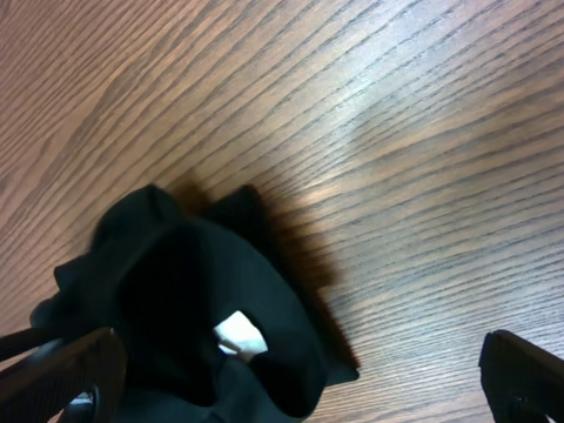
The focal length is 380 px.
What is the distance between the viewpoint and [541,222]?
18.4 centimetres

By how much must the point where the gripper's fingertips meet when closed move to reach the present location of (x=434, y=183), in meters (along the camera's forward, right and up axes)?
(0.104, 0.076, 0.049)

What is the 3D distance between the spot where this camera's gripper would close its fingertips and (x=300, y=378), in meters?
0.136

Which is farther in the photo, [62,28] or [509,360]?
[62,28]

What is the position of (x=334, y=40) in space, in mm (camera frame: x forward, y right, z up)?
(194, 27, 88)

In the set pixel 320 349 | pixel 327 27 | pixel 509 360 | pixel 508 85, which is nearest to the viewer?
pixel 509 360

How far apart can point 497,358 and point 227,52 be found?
200 millimetres

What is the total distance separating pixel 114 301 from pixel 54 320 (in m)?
0.039

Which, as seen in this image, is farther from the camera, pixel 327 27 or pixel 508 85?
pixel 327 27

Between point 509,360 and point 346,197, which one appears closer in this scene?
point 509,360

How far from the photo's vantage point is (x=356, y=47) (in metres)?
0.191

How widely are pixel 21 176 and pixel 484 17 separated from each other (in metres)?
0.348

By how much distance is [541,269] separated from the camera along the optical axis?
0.192 metres

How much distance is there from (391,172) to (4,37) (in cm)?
28.6

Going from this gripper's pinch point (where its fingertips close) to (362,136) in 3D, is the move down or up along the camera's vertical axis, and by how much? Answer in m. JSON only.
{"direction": "up", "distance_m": 0.075}

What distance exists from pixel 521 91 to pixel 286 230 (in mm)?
147

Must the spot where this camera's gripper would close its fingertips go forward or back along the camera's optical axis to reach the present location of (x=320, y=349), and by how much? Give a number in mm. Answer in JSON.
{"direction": "forward", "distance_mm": 121}

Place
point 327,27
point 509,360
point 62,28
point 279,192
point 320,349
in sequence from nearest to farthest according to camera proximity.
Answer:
point 509,360
point 327,27
point 320,349
point 279,192
point 62,28

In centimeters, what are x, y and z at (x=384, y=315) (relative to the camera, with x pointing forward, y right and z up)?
(23.6, 6.5, -6.5)

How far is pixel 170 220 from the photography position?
22.2 cm

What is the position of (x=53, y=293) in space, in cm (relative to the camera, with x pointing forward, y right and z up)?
(35.9, -20.9, -7.5)

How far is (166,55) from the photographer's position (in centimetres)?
23.4

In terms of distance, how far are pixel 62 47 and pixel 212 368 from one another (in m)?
0.231

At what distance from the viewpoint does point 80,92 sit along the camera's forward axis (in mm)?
269

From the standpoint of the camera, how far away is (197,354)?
22.2 cm

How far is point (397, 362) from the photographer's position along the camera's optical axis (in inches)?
9.62

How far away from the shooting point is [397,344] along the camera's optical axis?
240mm
